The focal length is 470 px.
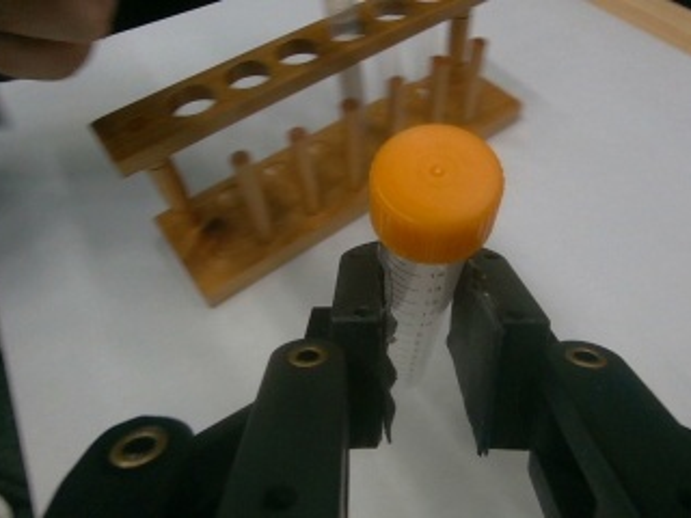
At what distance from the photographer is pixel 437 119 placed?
279 millimetres

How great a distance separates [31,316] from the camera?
26.4 centimetres

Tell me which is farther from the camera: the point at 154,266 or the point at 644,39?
the point at 644,39

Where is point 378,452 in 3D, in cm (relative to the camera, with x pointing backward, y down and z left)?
(-20.6, 8.5, -1.5)

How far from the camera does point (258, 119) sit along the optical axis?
1.132 feet

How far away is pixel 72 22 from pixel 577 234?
255mm

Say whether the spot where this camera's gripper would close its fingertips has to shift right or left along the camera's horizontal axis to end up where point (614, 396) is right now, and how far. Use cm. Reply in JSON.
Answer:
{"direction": "right", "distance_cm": 2.0}

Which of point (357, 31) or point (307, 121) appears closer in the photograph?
point (357, 31)

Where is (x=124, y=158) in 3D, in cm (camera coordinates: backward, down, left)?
(-20.3, -4.2, 9.3)

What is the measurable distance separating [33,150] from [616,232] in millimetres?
393

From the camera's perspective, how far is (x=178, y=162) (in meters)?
0.325

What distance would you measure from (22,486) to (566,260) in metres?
0.348

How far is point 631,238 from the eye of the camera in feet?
0.847

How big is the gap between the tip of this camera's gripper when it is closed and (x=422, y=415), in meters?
0.123

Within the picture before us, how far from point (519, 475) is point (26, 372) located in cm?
24.1

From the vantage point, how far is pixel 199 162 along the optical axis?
324mm

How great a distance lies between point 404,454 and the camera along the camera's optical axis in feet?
0.672

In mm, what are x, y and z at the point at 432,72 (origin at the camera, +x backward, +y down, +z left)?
(-253, -102, -48)

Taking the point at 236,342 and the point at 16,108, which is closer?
the point at 236,342

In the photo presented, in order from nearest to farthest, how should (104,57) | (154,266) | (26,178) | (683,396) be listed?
1. (683,396)
2. (154,266)
3. (26,178)
4. (104,57)

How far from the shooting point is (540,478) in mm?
71

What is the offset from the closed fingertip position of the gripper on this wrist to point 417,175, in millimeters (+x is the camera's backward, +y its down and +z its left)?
(53, -17, 6)

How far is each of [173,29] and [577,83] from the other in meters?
0.348

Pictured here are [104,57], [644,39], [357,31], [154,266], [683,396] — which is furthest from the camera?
[104,57]

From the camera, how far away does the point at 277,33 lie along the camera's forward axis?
0.412 m

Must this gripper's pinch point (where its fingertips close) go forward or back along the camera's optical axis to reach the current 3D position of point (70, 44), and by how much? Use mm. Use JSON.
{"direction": "forward", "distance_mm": 61}

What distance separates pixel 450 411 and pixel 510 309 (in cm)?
15.3
